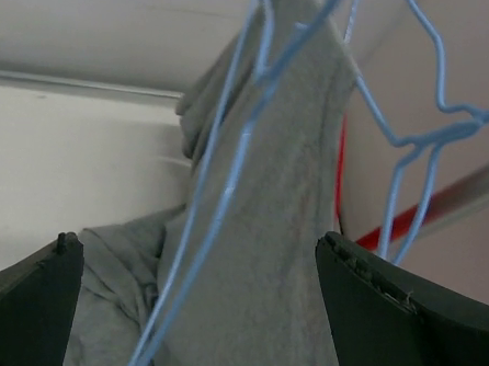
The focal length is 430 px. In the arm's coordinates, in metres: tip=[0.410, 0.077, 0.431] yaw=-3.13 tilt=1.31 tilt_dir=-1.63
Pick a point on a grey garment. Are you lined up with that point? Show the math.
Grey garment: pixel (246, 362)
Spot straight below the gripper: (111, 342)
Gap right in the image: about 0.099 m
Gap up in the image: about -0.029 m
Image right, in the arm's axes = (cos(yaw), sin(yaw)) = (cos(-3.13), sin(-3.13)) = (-1.000, -0.012)
Image up, in the arm's axes = (-sin(yaw), cos(yaw)) = (0.012, -1.000)
Move = gap right * image right + gap up * image up = 0.099 * (-1.000, -0.012) + (-0.029) * (0.012, -1.000) = (-0.099, 0.028) m
Goal = tip + move = (0.410, 0.077) + (-0.099, 0.028) = (0.311, 0.105) m
Length of the move = sqrt((-0.099)^2 + 0.028^2) = 0.103 m
Lined up (within 0.02 m)? 0.103 >= 0.02, so no
